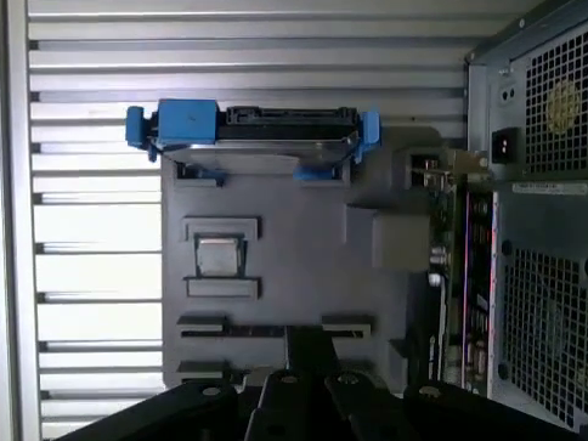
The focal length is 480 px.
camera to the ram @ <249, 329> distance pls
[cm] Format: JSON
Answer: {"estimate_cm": 36.7}
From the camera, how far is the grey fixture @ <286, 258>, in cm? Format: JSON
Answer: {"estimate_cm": 37.1}
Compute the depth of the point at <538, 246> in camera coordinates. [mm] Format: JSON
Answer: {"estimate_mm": 280}
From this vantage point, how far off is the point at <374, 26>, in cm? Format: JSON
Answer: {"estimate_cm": 37.1}
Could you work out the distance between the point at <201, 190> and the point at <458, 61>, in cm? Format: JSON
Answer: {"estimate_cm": 22.4}
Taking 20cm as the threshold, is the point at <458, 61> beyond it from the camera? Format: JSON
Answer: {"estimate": true}
